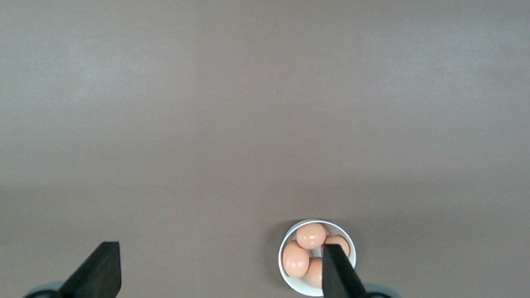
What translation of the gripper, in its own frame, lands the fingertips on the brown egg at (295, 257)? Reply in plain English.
I'd say 0.087m to the right, 0.180m down and 0.337m forward.

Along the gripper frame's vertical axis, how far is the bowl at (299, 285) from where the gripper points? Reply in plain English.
For the arm to point straight at the bowl at (299, 285), its up/down shift in the gripper's own frame is 0.224m down.

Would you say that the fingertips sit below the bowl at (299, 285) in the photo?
No.

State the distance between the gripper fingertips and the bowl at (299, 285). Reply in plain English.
My estimate: 0.413m.

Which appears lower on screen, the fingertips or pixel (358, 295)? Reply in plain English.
In the picture, pixel (358, 295) appears lower than the fingertips.

